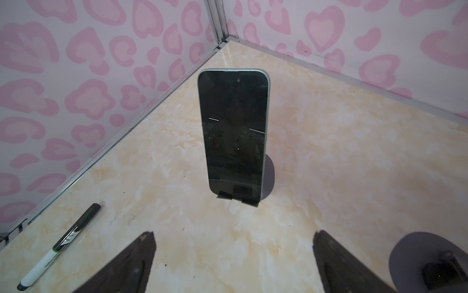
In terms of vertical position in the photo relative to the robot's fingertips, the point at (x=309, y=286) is further down.
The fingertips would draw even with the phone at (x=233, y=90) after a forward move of 10 centimeters.
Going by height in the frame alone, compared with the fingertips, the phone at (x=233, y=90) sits higher.
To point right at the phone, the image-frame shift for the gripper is up.
